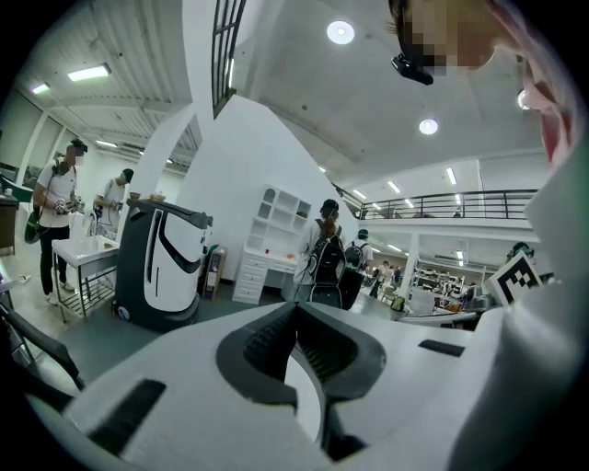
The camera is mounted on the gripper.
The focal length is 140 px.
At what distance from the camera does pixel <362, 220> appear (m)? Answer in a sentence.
Pixel <362, 220> is at a depth of 5.46 m.
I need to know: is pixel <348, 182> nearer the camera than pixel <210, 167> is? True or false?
false
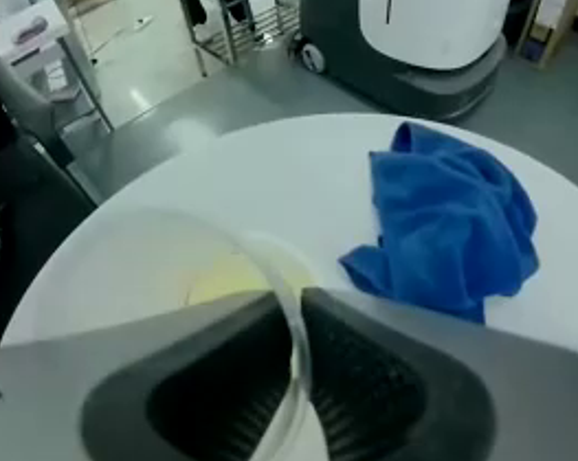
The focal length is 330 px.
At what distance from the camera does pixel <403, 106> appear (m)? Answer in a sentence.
Pixel <403, 106> is at a depth of 1.03 m.
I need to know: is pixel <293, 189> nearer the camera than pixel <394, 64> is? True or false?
true
